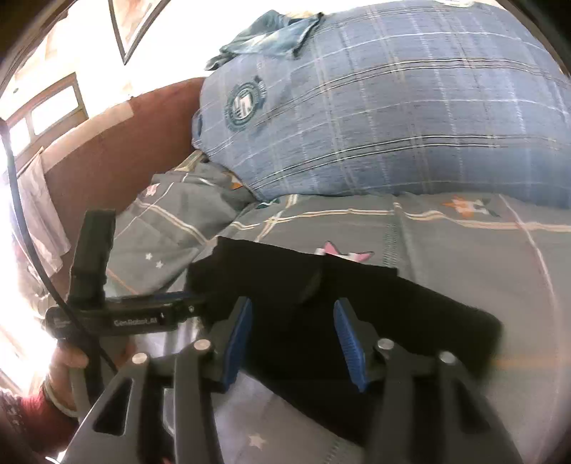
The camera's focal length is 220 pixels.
pixel of the big blue plaid pillow - (392, 118)
pixel of the brown headboard - (125, 142)
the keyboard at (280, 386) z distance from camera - Keyboard not visible.
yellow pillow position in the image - Not in view.
